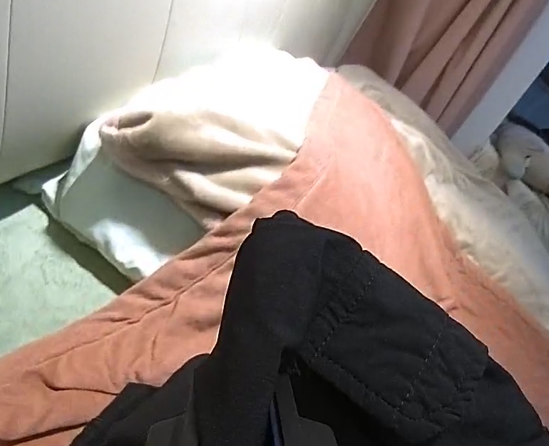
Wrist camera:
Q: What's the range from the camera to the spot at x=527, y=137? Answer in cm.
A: About 149.1cm
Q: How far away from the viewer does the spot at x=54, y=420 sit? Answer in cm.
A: About 26.3cm
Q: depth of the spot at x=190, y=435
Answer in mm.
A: About 86mm
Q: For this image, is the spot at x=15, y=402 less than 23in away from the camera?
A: Yes
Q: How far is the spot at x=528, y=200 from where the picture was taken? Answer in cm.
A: About 144.1cm
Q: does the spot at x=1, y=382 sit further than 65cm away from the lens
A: No
